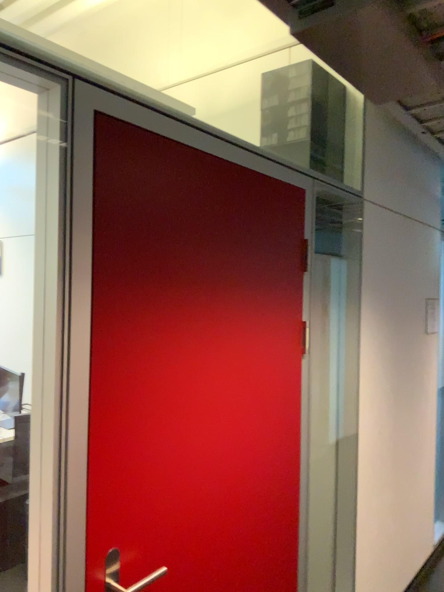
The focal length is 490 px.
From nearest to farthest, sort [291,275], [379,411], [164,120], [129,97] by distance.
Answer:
[129,97] < [164,120] < [291,275] < [379,411]

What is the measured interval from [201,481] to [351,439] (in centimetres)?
110

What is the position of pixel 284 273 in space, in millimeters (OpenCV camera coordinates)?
(220, -58, 1704)

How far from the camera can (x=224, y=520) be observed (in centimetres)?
146

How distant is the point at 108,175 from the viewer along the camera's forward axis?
108cm

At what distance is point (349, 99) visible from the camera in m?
2.26

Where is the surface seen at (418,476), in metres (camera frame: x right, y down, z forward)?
(1.22, 1.15, 3.02)

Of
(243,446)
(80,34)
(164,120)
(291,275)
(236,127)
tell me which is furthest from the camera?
(80,34)

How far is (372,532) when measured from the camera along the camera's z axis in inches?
94.7

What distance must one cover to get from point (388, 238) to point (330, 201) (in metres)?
0.56

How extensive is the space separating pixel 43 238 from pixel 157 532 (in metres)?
0.78

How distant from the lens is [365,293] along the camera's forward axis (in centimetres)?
229

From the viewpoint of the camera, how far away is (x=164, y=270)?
4.05 feet

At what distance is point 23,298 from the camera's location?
4.20 meters

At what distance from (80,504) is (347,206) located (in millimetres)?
1716

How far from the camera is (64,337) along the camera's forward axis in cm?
101

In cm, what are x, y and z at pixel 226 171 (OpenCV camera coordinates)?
(2, -35, 144)

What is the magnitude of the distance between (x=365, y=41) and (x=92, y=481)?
1107 millimetres

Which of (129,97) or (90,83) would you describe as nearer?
(90,83)

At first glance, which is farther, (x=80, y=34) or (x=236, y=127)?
(x=80, y=34)

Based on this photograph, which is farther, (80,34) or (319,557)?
(80,34)

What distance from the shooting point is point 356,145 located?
7.47ft

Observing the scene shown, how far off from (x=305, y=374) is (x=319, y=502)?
0.67 meters
